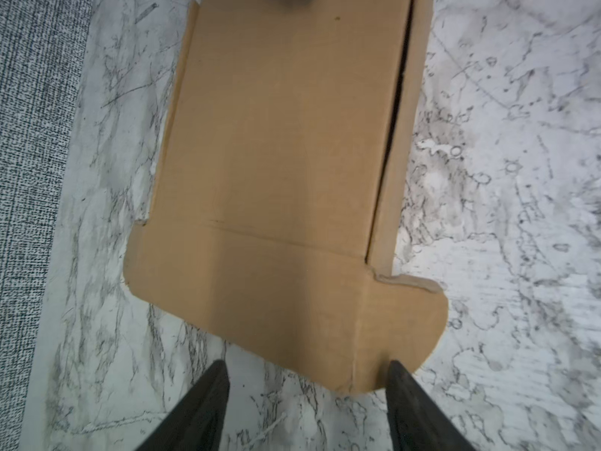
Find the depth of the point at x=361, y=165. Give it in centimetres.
about 10.3 centimetres
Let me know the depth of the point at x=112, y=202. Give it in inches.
about 10.7 inches
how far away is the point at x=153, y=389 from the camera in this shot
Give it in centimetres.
about 20.1 centimetres
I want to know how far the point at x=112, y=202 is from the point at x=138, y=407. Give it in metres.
about 0.189 metres
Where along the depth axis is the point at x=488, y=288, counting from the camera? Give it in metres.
about 0.121 metres
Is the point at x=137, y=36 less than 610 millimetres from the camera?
yes
